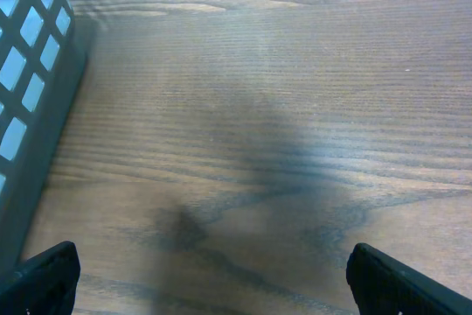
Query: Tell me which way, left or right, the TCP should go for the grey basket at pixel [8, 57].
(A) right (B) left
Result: (B)
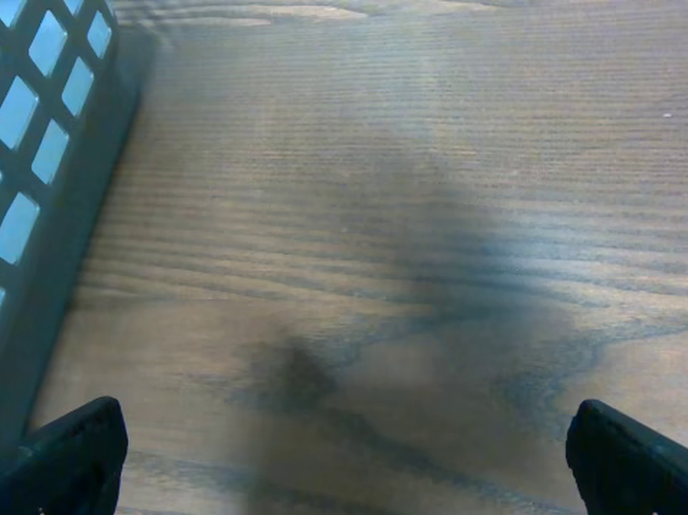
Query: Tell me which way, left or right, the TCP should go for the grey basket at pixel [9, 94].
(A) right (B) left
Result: (B)
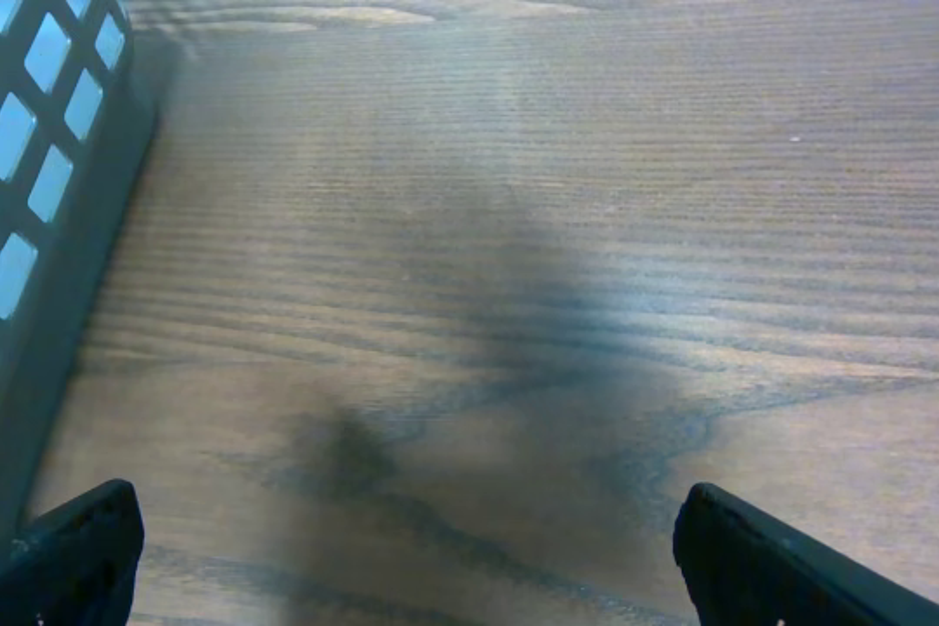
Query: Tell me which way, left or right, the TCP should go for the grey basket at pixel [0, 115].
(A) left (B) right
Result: (A)
